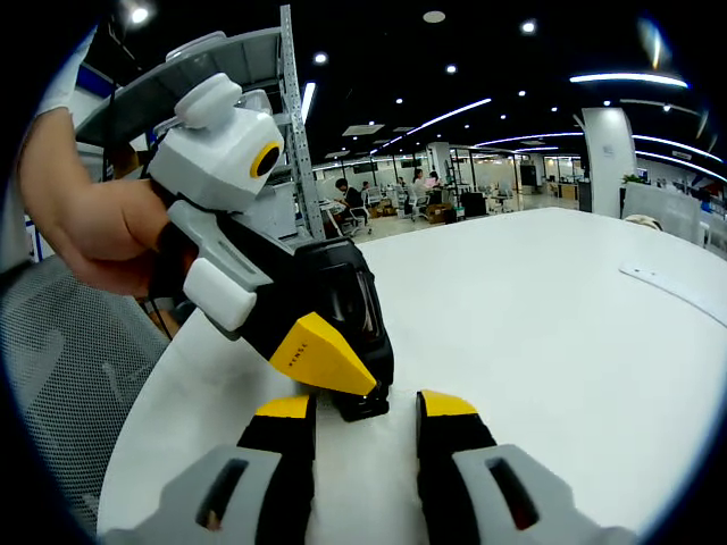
Measured from the camera, the farther of the spot at pixel (437, 135) and the spot at pixel (323, 261) is the spot at pixel (437, 135).
Relative to the camera, the spot at pixel (475, 298) sits at a depth of 22 cm.
Looking through the camera, the spot at pixel (420, 156) is about 537 cm away.
Comparing how far the spot at pixel (517, 173) and the spot at pixel (409, 426) are from the camera, the farther is the spot at pixel (517, 173).
The distance between the lens and the spot at pixel (249, 105) is 80 cm.
The direct distance between the spot at pixel (323, 261) and the spot at pixel (409, 426) works out to 10 cm.
As the crow flies, the spot at pixel (420, 156) to the spot at pixel (437, 135) is 75 cm.
